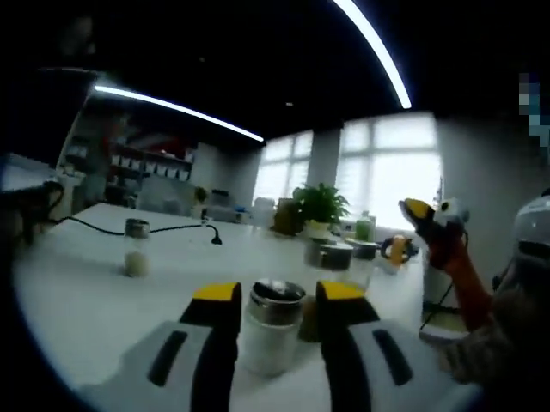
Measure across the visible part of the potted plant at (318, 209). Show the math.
True size ≈ 30.3 cm
Edges: (300, 216), (347, 201)
Size in pixels = √((347 − 300)² + (216 − 201)²) = 49 px
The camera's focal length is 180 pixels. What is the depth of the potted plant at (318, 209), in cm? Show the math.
Distance from the camera = focal length × true size ÷ size in pixels = 180 × 30.3 ÷ 49 = 111.3 cm
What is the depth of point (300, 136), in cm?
377.4
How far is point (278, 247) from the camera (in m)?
0.723
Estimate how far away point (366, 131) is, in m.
2.556
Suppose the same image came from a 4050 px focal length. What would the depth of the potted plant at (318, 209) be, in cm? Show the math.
Distance from the camera = focal length × true size ÷ size in pixels = 4050 × 30.3 ÷ 49 = 2504.4 cm
